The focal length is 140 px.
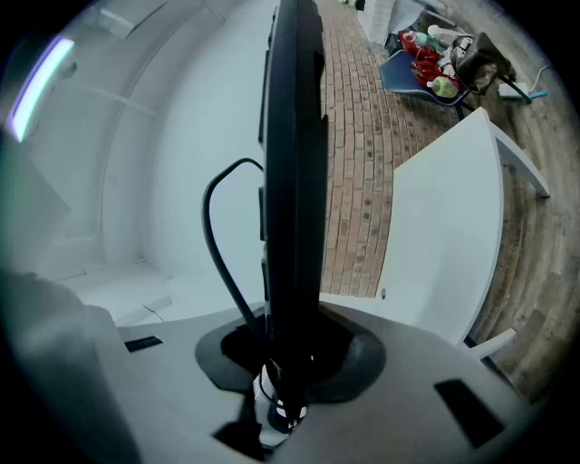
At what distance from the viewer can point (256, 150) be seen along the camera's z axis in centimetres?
82.1

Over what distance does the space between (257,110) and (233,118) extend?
215 millimetres

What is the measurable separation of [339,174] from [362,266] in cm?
65.0

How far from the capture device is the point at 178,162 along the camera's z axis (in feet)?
3.28

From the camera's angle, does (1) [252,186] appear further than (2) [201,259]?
No

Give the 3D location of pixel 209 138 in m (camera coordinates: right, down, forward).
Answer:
(-0.670, -0.781, 0.907)

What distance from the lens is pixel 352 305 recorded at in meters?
0.84

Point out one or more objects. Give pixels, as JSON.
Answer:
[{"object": "desk", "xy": [443, 236]}, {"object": "keyboard", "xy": [294, 163]}]

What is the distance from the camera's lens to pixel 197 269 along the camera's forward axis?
40.79 inches

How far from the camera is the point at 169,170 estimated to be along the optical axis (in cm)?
103.6

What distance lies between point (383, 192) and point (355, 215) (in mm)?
247

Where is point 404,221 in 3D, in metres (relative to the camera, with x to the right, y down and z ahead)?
(0.615, -0.063, 0.627)

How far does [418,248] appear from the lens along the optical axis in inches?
18.94

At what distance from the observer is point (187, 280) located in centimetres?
103.8

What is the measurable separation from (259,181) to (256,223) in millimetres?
270

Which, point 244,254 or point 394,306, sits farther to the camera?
point 244,254

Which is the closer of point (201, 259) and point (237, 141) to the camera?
point (237, 141)

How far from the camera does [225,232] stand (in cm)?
95.6
